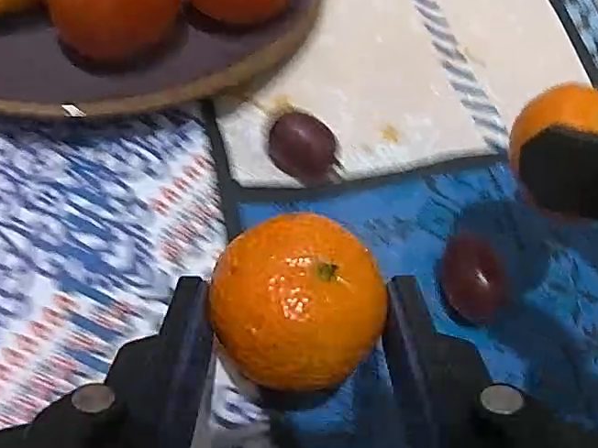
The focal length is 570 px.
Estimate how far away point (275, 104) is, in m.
0.20
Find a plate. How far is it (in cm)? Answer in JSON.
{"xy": [24, 60], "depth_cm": 18.1}
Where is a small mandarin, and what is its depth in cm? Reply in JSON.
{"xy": [297, 299], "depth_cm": 10.3}
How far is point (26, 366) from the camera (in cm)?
12.3
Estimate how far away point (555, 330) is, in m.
0.16
